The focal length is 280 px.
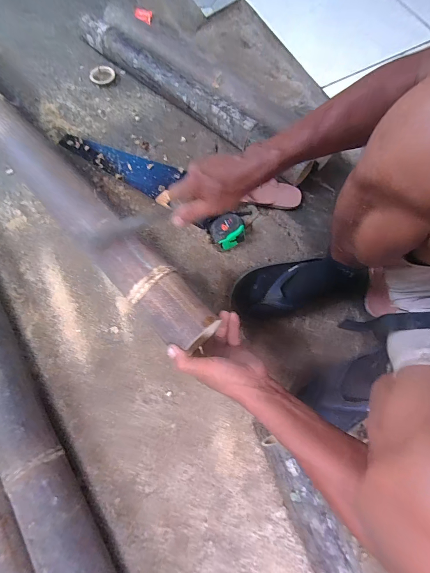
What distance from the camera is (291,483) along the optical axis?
450 mm

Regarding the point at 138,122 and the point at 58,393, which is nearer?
the point at 58,393

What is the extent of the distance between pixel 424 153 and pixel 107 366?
0.575 meters

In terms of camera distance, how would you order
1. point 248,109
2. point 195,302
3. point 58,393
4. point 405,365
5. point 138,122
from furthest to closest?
1. point 138,122
2. point 248,109
3. point 58,393
4. point 195,302
5. point 405,365

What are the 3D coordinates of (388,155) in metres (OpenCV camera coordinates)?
(0.118, -0.089, 0.188)

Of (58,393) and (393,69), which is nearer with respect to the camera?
(393,69)

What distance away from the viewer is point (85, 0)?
855 mm

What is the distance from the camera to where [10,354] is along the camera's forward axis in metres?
0.496

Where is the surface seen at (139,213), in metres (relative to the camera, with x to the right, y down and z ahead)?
(-0.182, -0.176, 0.670)

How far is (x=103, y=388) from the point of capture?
0.545m

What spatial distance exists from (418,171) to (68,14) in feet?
3.747

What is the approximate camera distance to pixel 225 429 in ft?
1.749

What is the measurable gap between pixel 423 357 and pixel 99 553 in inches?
21.09

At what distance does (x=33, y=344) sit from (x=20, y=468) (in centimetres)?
22.9

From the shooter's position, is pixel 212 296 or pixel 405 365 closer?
pixel 405 365

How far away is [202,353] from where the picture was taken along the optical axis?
42.7 cm

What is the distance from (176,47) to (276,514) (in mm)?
1113

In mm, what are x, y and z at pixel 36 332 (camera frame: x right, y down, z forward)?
(-374, 97, 578)

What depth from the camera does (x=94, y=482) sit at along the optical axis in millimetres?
499

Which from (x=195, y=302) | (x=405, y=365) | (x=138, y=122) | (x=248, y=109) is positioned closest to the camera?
(x=405, y=365)

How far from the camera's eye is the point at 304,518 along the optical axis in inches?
17.20

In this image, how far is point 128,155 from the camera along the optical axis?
2.266 feet

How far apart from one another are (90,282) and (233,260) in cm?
32.5
